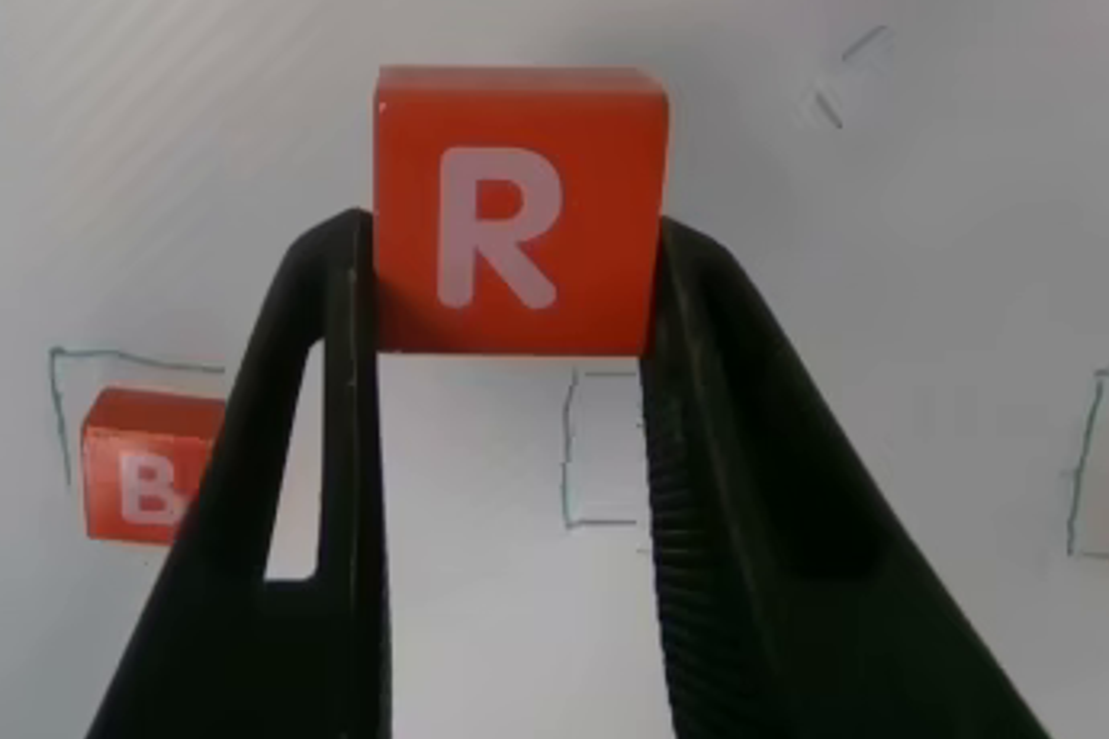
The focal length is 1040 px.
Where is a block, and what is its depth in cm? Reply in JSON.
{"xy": [519, 149], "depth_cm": 10.3}
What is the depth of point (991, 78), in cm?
18.4
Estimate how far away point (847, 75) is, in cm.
18.5
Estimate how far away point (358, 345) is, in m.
0.10
